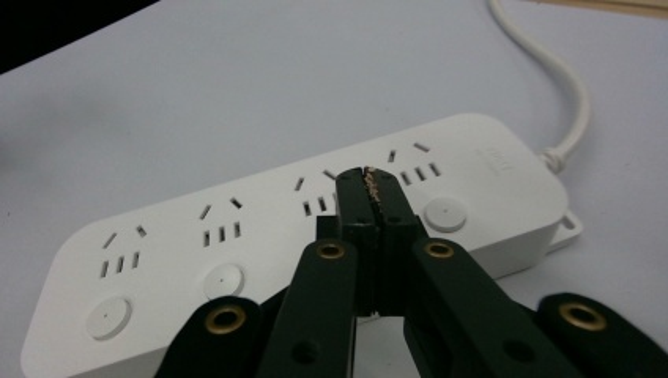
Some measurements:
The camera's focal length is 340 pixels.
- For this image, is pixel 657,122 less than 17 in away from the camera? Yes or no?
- yes
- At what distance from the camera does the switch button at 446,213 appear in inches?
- 4.9 in
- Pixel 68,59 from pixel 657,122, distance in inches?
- 20.9 in
